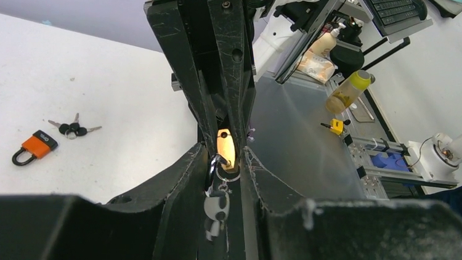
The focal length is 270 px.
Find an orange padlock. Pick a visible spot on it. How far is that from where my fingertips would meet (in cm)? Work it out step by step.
Where the fingertips would meet: pixel (222, 149), depth ≈ 14.9 cm
Orange padlock: pixel (39, 145), depth ≈ 50.7 cm
Ahead = object depth - fingertip depth = 50.7 - 14.9 = 35.8 cm
Right of the fingertips ≈ -36.4 cm
Down from the fingertips ≈ 3.3 cm
Distance = √(ahead² + right² + down²) = √(35.8² + (-36.4)² + 3.3²) = 51.2 cm
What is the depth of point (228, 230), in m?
0.559
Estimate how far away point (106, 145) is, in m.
0.580
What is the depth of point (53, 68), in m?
0.647
